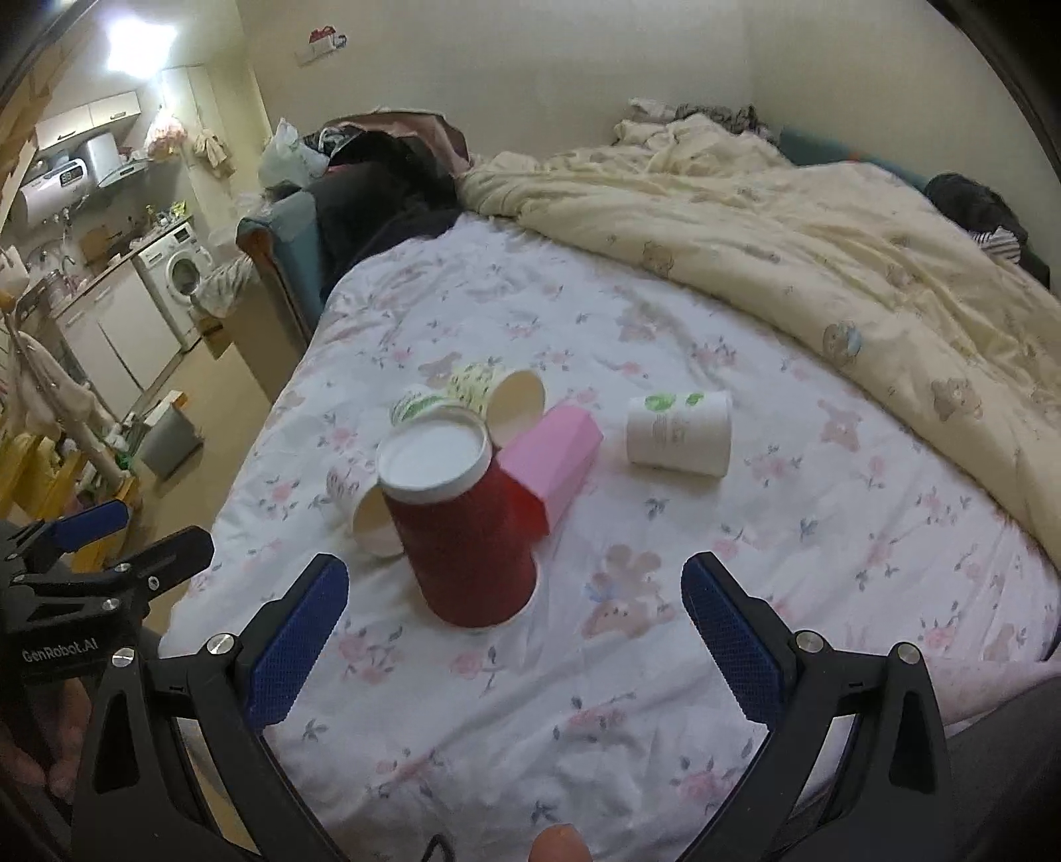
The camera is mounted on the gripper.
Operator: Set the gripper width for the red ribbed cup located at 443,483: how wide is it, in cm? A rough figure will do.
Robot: 6 cm
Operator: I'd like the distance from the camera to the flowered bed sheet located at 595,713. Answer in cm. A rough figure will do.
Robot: 19 cm
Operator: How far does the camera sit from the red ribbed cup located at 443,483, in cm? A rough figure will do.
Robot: 18 cm
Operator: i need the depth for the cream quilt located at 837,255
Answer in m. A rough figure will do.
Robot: 0.42 m
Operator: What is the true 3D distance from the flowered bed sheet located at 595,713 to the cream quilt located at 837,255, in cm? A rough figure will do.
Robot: 67 cm
